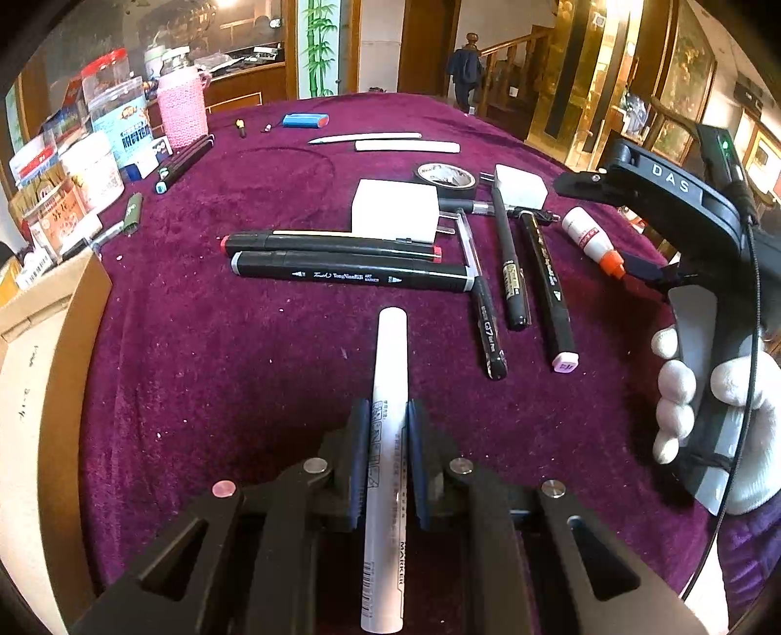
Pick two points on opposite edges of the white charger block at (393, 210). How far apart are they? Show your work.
True size ≈ 5.6 cm
Endpoints: (351, 206), (439, 215)
Size in the image = sqrt((439 - 351)^2 + (215 - 206)^2) = 88 px
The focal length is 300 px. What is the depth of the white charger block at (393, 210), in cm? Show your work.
Depth = focal length * true size / size in the image = 300 * 5.6 / 88 = 19.1 cm
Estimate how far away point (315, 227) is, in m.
0.21
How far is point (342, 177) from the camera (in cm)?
25.8
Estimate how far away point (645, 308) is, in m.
0.18
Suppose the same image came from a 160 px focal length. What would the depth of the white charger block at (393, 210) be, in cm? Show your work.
Depth = focal length * true size / size in the image = 160 * 5.6 / 88 = 10.2 cm
